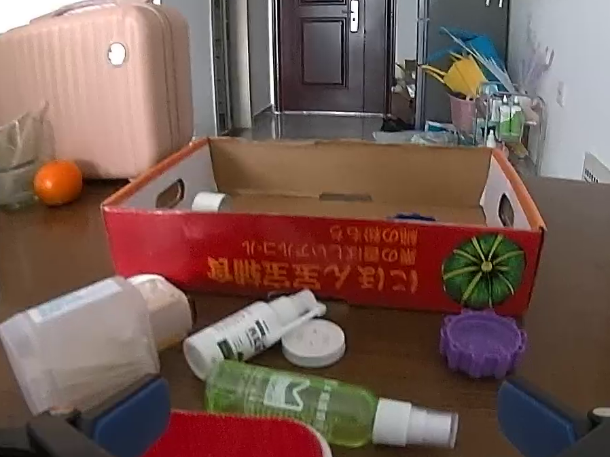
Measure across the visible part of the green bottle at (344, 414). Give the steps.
Actual size: about 12.9 cm
Endpoints: (207, 378), (453, 443)
Size in the image = sqrt((453 - 207)^2 + (443 - 378)^2) = 254 px
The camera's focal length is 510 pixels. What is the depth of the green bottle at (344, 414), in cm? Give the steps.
Depth = focal length * actual size / size in the image = 510 * 12.9 / 254 = 25.9 cm
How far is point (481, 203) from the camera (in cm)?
54.3
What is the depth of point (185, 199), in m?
0.51
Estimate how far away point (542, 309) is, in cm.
36.5
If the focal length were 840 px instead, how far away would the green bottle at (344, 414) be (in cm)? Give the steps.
Depth = focal length * actual size / size in the image = 840 * 12.9 / 254 = 42.7 cm
